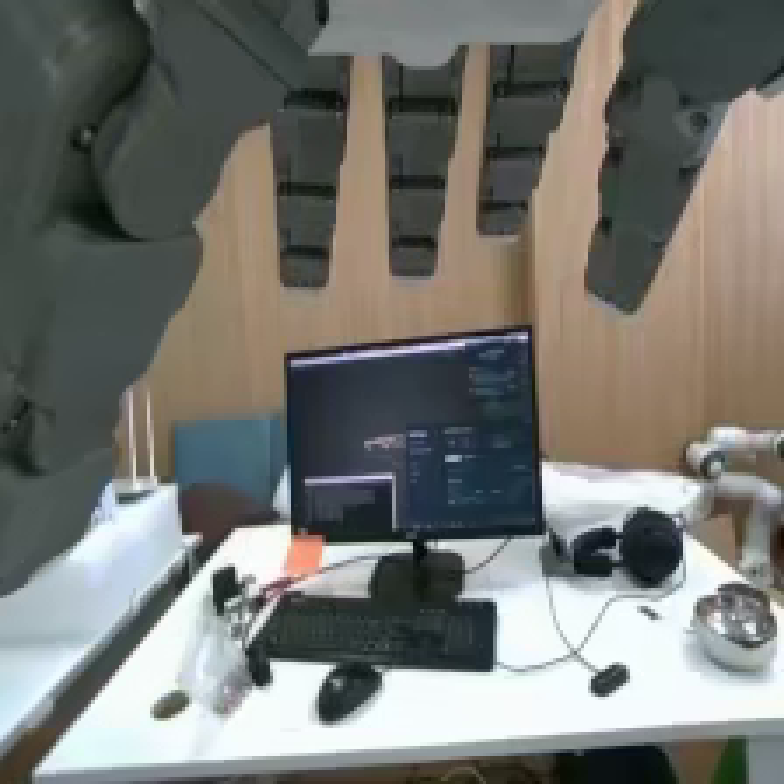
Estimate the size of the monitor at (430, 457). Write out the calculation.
Real size ≈ 52.8 cm
Opposite edges: (292, 467), (536, 450)
Apparent size = √((536 - 292)² + (467 - 450)²) = 245 px
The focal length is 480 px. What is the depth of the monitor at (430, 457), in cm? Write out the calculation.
Distance = focal length × real size / apparent size = 480 × 52.8 / 245 = 103.4 cm
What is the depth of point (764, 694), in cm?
67.9
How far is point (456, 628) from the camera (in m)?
0.860
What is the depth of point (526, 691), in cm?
72.9
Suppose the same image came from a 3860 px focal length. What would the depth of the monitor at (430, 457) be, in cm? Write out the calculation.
Distance = focal length × real size / apparent size = 3860 × 52.8 / 245 = 831.9 cm
